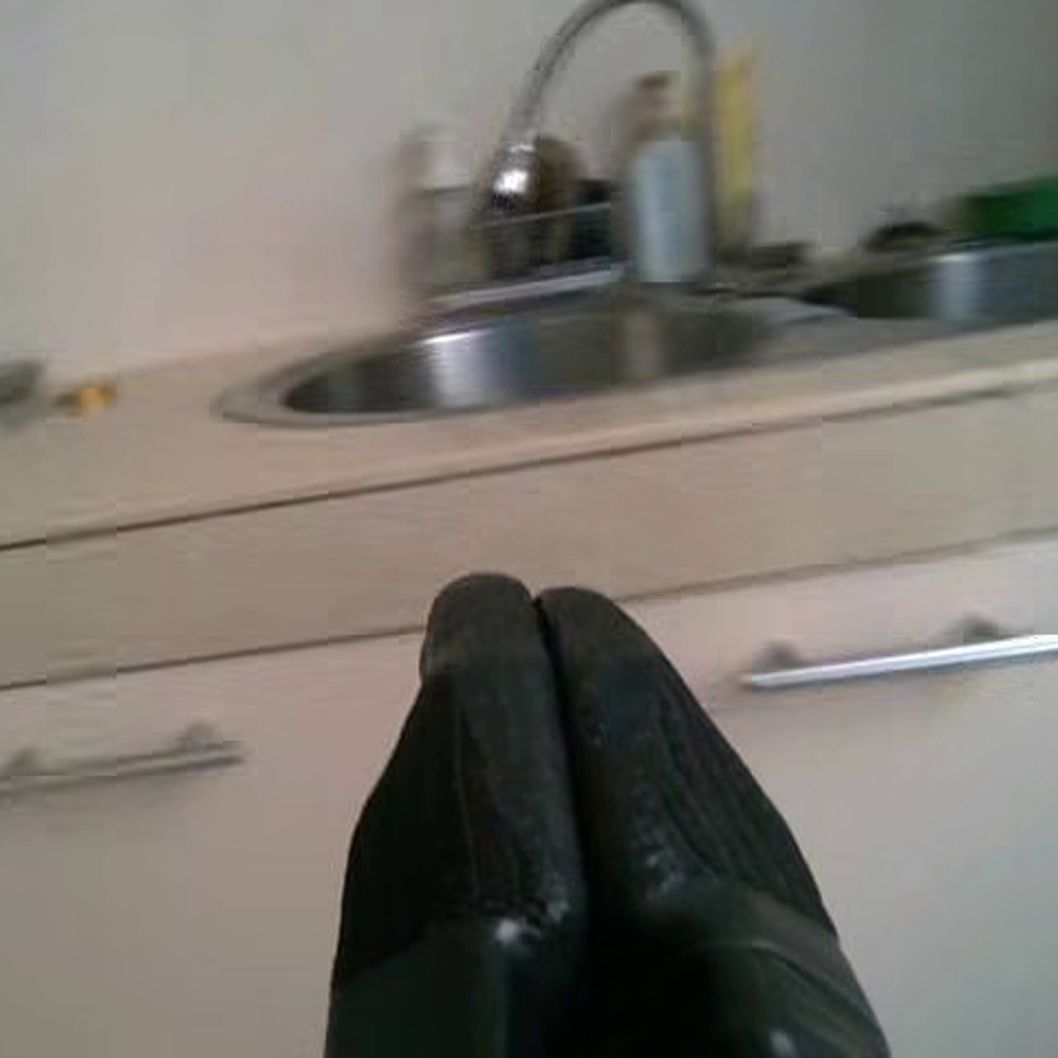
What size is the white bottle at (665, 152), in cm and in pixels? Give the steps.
True span ≈ 18.4 cm
Endpoints: (665, 73), (665, 283)
Span in the image = 283 - 73 = 210 px
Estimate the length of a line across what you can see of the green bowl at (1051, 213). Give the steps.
True span ≈ 5.1 cm
Endpoints: (1047, 180), (1055, 236)
Span in the image = √((1055 - 1047)² + (236 - 180)²) = 57 px
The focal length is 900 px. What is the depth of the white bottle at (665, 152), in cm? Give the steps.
Distance from the camera = focal length × true span / span in the image = 900 × 18.4 / 210 = 78.9 cm
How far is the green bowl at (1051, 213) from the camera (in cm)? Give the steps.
Distance from the camera = focal length × true span / span in the image = 900 × 5.1 / 57 = 80.5 cm
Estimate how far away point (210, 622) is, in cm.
39.9
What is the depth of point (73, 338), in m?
0.888
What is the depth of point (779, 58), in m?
0.835
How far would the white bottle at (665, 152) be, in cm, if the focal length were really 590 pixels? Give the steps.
Distance from the camera = focal length × true span / span in the image = 590 × 18.4 / 210 = 51.7 cm
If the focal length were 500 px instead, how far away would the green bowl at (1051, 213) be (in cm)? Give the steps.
Distance from the camera = focal length × true span / span in the image = 500 × 5.1 / 57 = 44.7 cm
